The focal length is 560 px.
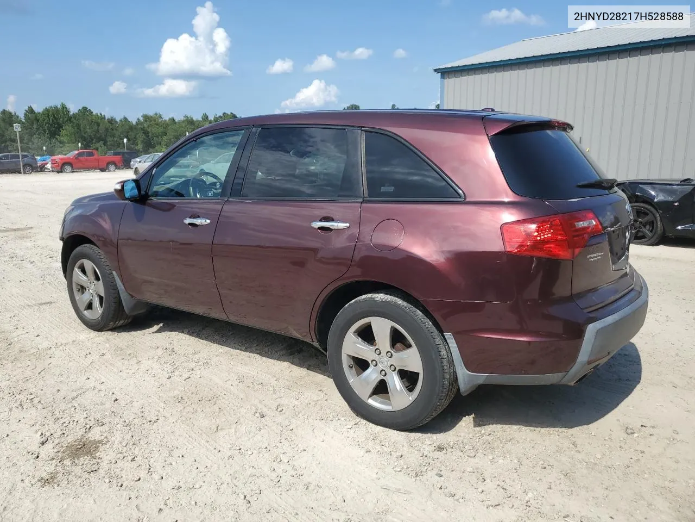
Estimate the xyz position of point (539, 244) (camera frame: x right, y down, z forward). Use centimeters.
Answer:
(92, -8, 271)

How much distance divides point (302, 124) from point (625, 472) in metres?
2.72

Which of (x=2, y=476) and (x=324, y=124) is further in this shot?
(x=324, y=124)

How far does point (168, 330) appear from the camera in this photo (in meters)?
5.05

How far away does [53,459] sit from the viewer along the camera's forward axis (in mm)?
2994

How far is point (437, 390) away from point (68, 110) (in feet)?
269

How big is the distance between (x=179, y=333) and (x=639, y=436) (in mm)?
3610

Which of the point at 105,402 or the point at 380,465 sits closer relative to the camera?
the point at 380,465

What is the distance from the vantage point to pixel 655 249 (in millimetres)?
8867

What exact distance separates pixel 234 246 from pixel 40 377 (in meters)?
1.74

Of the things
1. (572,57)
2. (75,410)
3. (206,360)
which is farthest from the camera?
(572,57)

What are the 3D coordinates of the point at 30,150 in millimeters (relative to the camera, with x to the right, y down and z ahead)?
(-36820, -12778, 65500)

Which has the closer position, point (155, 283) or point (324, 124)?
point (324, 124)

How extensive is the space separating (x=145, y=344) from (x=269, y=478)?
232cm

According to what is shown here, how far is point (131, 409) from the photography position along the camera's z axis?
3.54 m

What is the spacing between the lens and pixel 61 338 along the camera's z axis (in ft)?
15.9

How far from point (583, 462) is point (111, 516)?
230cm

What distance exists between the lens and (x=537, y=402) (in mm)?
3564

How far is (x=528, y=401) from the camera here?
11.7 feet

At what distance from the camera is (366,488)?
2.72 metres

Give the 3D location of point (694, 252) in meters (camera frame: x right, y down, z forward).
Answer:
(5.28, -0.14, 8.58)

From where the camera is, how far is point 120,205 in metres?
4.66

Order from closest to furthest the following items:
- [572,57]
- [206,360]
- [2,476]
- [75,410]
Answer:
[2,476] < [75,410] < [206,360] < [572,57]
